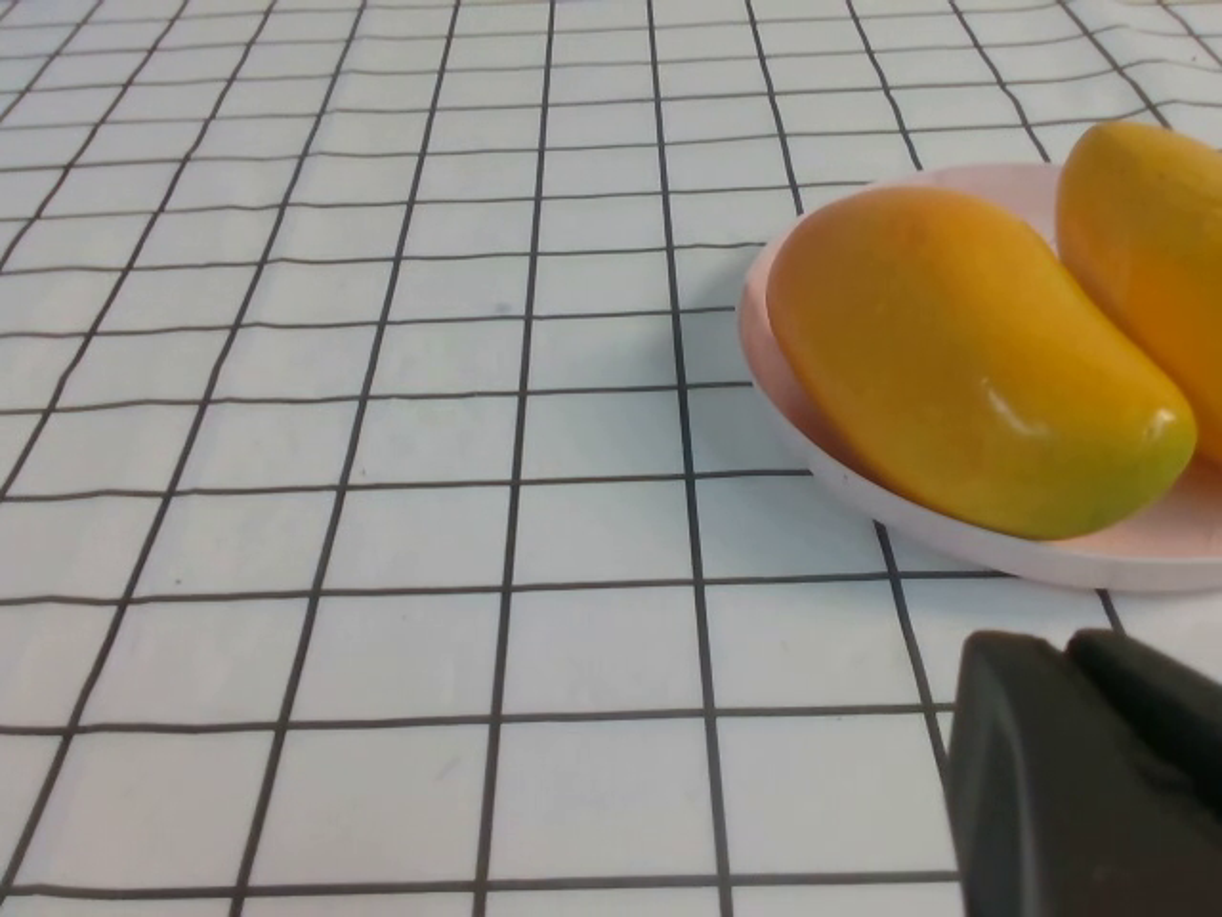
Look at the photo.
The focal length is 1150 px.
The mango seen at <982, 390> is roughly 0.066 m across.
